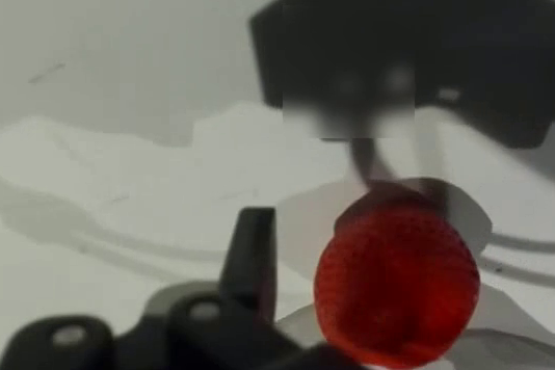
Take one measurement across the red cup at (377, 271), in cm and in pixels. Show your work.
Actual span ≈ 4.3 cm
Endpoints: (328, 242), (466, 325)
Span in pixels = √((466 − 328)² + (325 − 242)²) = 161 px
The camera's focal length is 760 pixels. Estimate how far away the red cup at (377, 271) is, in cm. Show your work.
Distance = focal length × actual span ÷ span in pixels = 760 × 4.3 ÷ 161 = 20.3 cm
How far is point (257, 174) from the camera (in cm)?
21.6
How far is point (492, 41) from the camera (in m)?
0.188
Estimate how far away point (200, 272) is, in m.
0.244
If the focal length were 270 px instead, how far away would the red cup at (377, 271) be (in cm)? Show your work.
Distance = focal length × actual span ÷ span in pixels = 270 × 4.3 ÷ 161 = 7.2 cm
